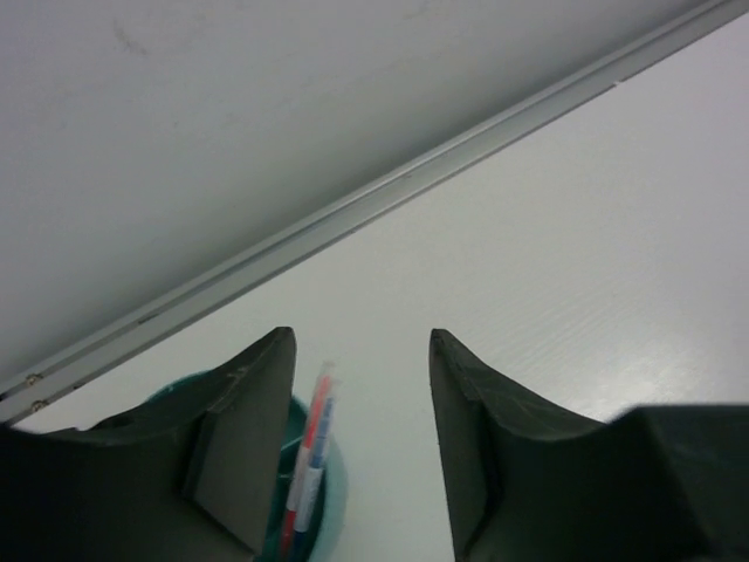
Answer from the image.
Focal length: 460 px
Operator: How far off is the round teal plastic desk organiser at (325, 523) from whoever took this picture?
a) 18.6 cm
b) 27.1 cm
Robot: b
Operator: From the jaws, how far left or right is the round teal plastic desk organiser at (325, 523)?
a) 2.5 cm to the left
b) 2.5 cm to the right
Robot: a
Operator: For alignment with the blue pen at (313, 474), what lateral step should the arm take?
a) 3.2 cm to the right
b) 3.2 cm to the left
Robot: b
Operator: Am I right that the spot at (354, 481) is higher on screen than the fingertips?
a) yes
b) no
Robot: b
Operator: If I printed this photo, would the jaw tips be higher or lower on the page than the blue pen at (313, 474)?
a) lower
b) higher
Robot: b
